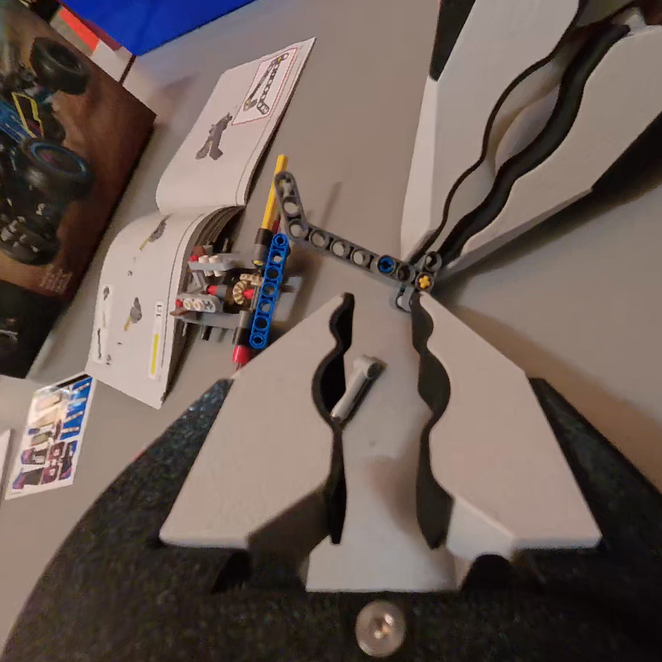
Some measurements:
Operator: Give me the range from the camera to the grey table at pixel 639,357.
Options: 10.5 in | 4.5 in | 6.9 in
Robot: 4.5 in
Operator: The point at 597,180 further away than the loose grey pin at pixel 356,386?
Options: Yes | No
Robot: No
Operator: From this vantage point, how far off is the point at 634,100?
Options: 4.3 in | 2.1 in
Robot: 4.3 in
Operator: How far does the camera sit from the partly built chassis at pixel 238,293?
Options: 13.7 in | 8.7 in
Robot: 8.7 in
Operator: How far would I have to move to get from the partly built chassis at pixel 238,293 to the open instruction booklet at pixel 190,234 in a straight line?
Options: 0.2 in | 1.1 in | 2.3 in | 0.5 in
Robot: 2.3 in
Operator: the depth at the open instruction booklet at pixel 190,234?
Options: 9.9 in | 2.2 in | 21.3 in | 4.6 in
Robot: 9.9 in
